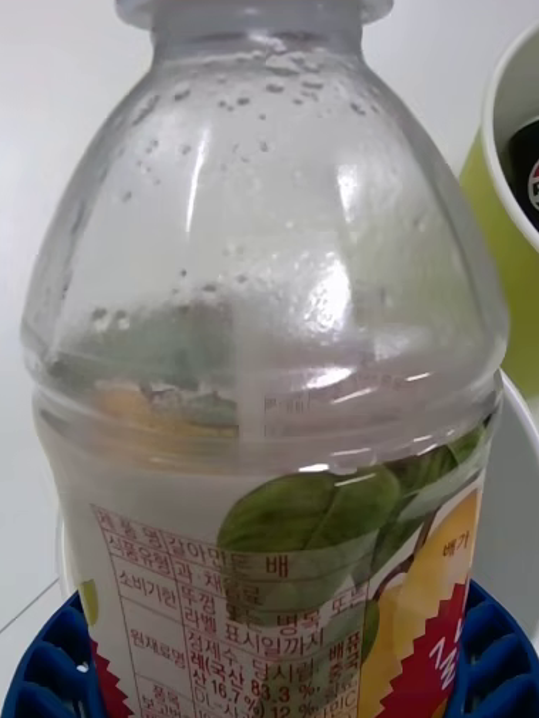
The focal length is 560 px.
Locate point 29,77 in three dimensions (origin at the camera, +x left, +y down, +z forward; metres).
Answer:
(0.232, -0.272, 0.562)

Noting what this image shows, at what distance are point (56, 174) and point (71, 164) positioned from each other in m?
0.017

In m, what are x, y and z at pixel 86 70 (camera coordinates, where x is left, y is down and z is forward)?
(0.178, -0.280, 0.564)

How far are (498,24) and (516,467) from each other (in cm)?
53.3

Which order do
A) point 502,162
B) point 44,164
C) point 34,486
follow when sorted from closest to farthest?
point 502,162 → point 34,486 → point 44,164

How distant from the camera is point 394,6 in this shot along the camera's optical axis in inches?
23.30

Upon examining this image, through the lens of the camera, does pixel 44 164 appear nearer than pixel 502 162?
No

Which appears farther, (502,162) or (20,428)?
(20,428)

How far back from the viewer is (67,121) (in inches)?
21.50

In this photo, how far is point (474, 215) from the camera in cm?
32.6

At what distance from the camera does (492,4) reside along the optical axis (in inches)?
23.42

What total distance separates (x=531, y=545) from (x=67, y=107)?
0.545 m

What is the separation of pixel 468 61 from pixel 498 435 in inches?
18.39

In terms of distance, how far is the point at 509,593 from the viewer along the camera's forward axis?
23.8cm

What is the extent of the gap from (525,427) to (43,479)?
36.2 cm

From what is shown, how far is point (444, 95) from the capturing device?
55.6 centimetres

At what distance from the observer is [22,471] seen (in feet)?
1.463

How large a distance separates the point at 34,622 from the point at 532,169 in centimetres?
48.2

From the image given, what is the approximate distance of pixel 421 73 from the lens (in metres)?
0.564

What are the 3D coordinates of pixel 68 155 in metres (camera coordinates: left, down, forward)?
(0.185, -0.188, 0.533)

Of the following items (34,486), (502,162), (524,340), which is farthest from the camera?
(34,486)

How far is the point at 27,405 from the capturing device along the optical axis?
18.19 inches
